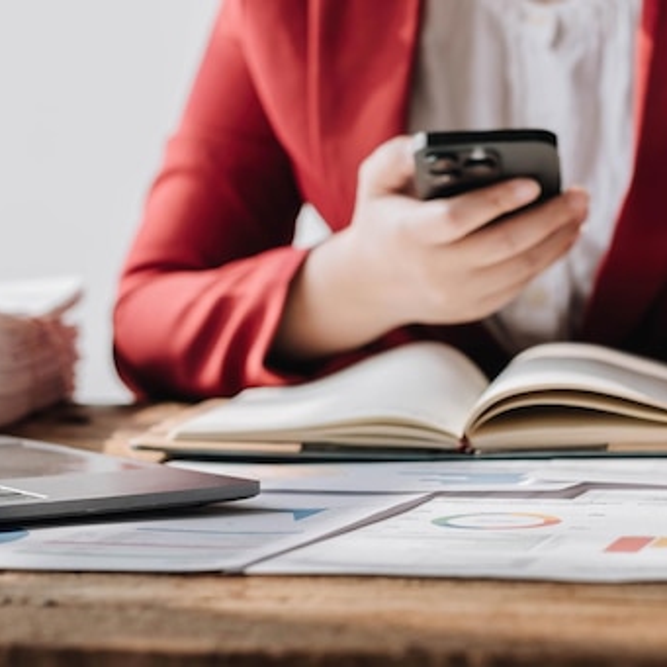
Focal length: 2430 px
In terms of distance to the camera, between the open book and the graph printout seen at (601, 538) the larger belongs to the open book.
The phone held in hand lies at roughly 1.37 m from the camera.
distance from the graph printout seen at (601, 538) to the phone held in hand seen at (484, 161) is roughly 0.39 m
